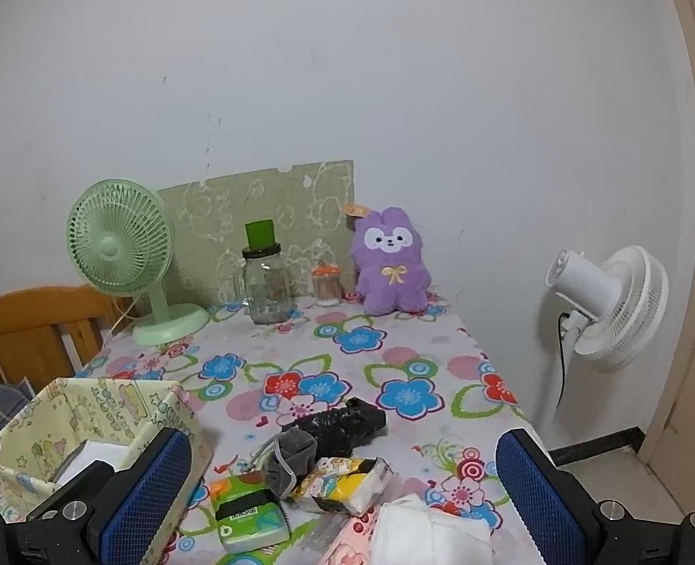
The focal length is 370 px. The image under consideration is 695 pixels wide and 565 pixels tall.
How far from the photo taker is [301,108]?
69.7 cm

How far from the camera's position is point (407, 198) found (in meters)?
0.759

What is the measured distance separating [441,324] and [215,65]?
70.6 centimetres

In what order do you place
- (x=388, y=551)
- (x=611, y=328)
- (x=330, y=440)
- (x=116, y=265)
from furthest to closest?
(x=611, y=328) > (x=116, y=265) > (x=330, y=440) > (x=388, y=551)

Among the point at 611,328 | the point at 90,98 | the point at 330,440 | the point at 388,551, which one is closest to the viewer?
the point at 388,551

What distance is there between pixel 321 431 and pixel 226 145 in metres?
0.629

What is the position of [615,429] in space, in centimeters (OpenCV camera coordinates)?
(100.3, 50.4, 99.7)

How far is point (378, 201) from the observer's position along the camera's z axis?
0.761 metres

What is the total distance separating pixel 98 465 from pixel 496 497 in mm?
301

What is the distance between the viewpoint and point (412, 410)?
0.395 m

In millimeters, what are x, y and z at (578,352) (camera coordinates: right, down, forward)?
(512, 140, 681)

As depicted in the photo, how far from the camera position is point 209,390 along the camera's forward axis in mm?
469

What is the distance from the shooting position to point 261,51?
0.652m

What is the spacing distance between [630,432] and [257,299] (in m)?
1.419

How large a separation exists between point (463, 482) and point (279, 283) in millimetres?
486

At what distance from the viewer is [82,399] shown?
1.064ft

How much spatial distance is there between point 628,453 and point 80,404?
1.652 meters

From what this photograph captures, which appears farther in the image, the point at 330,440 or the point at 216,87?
the point at 216,87

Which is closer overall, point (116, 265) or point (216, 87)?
point (116, 265)

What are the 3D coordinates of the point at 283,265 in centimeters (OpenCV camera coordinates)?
(-12.0, -3.4, 67.7)

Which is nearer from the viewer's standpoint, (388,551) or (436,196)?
(388,551)

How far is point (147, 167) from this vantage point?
0.713 m

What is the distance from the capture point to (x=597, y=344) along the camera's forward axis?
2.038 ft
